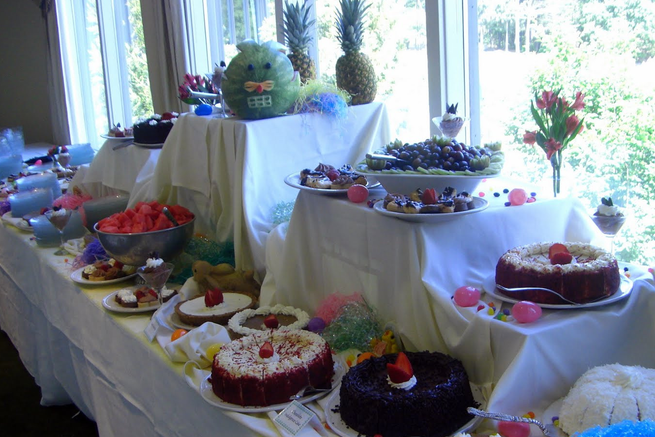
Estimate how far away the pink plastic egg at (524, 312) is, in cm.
127.0
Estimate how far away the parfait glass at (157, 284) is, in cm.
194.9
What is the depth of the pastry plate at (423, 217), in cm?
144.4
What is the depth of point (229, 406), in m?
1.42
